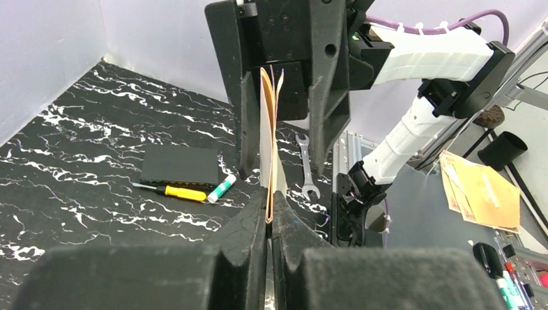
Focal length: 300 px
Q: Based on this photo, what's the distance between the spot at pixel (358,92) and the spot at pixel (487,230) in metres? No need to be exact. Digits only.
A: 0.54
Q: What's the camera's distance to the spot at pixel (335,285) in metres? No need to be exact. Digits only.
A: 0.03
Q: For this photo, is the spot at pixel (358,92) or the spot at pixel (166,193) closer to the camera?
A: spot at pixel (166,193)
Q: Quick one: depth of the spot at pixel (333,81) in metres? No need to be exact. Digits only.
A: 0.22
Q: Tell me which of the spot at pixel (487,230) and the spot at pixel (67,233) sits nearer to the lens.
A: spot at pixel (67,233)
